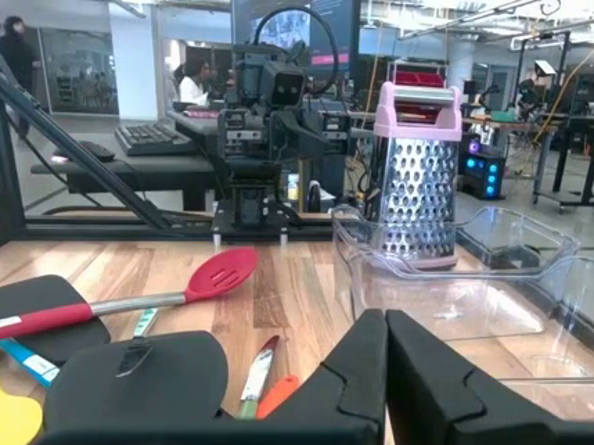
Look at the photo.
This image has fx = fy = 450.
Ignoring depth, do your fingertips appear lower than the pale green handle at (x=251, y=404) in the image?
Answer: No.
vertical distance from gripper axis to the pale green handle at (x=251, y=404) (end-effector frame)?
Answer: 183 mm down.
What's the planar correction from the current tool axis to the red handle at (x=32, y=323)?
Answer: 282 mm left, then 140 mm down.
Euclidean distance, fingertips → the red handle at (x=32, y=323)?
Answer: Roughly 399 mm.
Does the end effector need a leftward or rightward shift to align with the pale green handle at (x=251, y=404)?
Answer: Left.
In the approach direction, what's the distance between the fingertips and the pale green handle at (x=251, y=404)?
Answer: Roughly 194 mm.
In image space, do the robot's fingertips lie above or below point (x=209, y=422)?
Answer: Above.
